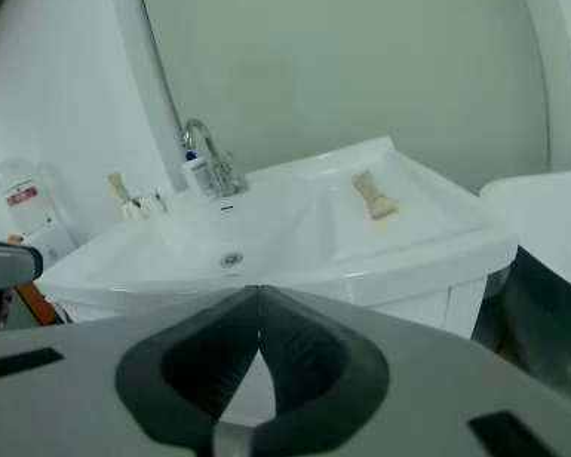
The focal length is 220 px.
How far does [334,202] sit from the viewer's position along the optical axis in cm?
47.6

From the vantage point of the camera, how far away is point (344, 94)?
0.658m

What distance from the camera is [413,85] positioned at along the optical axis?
23.88 inches

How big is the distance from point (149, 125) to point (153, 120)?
0.118 feet

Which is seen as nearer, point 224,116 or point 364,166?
point 364,166

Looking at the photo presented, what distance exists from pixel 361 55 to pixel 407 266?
71.1 cm

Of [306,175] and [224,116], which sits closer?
[306,175]

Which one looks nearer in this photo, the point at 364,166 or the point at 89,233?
the point at 364,166

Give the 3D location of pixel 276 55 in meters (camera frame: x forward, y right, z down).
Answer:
(0.617, -0.022, -0.585)

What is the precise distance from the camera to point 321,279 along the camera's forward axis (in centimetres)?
25.3

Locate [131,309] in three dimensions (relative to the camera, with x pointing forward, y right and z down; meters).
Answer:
(0.336, -0.255, 0.150)

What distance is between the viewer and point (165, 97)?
72.4 cm

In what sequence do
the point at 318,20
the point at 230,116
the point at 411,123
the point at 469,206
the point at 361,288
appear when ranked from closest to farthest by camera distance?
1. the point at 361,288
2. the point at 469,206
3. the point at 318,20
4. the point at 411,123
5. the point at 230,116

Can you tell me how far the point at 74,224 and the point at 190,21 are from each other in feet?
4.305

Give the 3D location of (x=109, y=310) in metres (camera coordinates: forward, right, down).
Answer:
(0.377, -0.343, 0.183)

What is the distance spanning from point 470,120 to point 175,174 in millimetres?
1137

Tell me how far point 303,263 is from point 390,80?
0.651 meters

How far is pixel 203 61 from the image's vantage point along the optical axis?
651 mm

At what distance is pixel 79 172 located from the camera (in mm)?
838

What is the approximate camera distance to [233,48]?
24.29 inches

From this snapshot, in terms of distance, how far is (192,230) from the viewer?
70.2cm

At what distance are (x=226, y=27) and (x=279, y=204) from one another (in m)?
0.672

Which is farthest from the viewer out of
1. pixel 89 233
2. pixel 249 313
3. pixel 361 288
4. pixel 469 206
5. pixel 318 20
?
pixel 89 233
